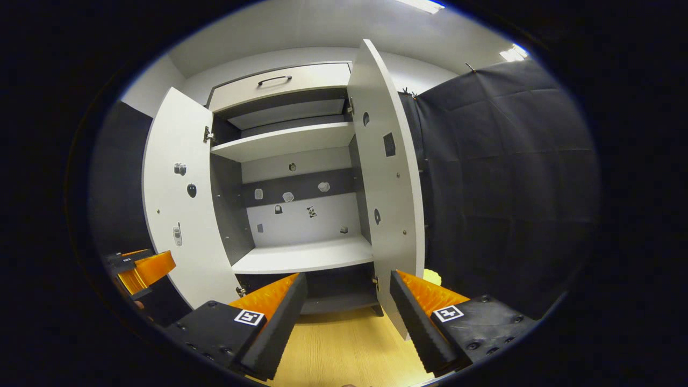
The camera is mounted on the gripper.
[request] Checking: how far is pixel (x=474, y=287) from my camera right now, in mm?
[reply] ~695 mm.
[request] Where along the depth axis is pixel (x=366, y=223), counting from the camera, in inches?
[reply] ~23 in.
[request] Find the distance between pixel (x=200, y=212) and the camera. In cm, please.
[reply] ~34 cm.
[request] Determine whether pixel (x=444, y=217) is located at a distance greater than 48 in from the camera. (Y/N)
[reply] N.
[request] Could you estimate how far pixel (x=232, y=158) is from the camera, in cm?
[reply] ~55 cm.
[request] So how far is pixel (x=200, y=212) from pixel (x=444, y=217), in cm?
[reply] ~116 cm.
